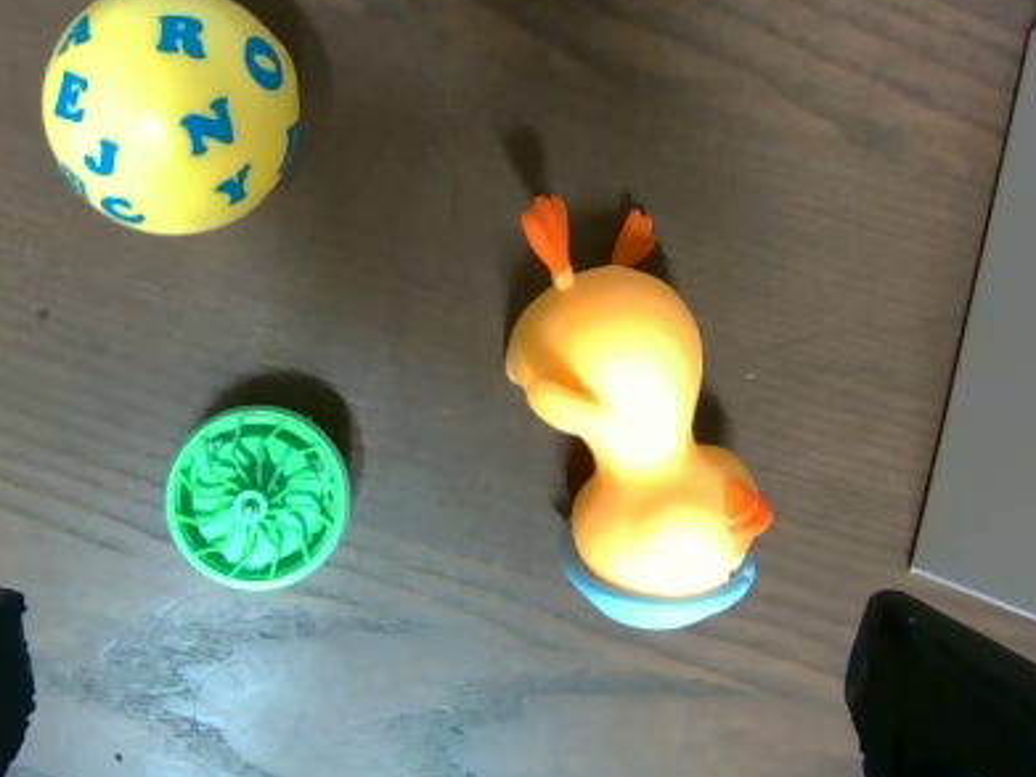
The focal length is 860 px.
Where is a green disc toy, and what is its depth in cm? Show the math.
Pixel: (258, 478)
Edge pixels: (258, 407), (258, 590)
Apparent span = 590 - 407 = 183 px
True span ≈ 5.1 cm
Distance from the camera = focal length * true span / apparent span = 860 * 5.1 / 183 = 24.0 cm
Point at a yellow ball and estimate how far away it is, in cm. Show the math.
Pixel: (170, 78)
Edge pixels: (43, 107), (298, 107)
Apparent span = 298 - 43 = 255 px
True span ≈ 6.2 cm
Distance from the camera = focal length * true span / apparent span = 860 * 6.2 / 255 = 20.9 cm
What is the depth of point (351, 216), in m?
0.27
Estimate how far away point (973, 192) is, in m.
0.28
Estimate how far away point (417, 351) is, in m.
0.27
